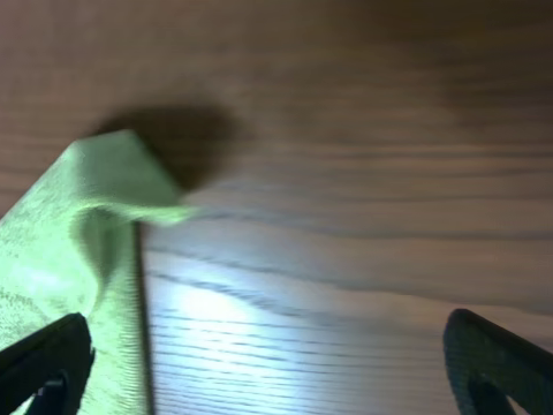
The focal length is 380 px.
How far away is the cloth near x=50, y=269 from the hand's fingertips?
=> 16.4 cm.
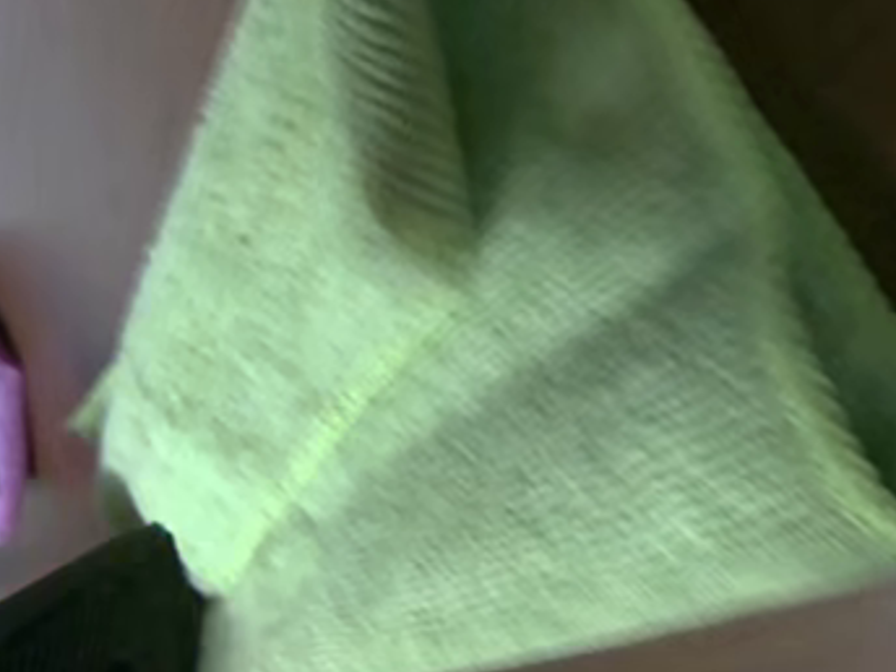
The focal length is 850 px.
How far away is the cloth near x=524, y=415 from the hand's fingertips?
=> 3.7 cm.
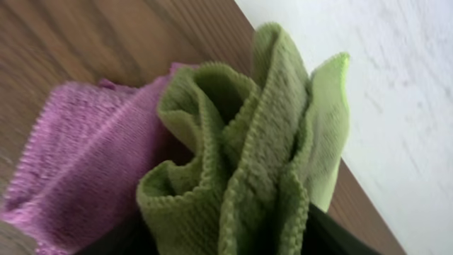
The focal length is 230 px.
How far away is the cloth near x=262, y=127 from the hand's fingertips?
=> 4.1 cm.
